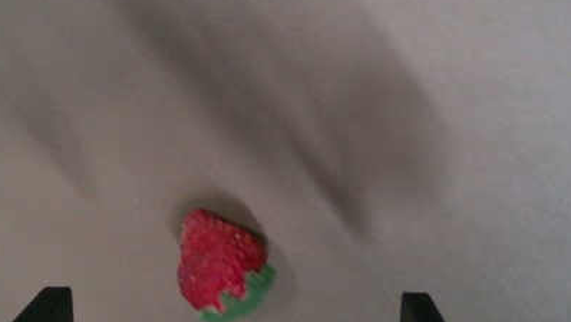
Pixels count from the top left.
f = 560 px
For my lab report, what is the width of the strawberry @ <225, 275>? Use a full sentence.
For the strawberry @ <225, 275>, the width is 3.1 centimetres.

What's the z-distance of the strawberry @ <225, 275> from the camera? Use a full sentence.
The distance from the camera to the strawberry @ <225, 275> is 17.6 centimetres.

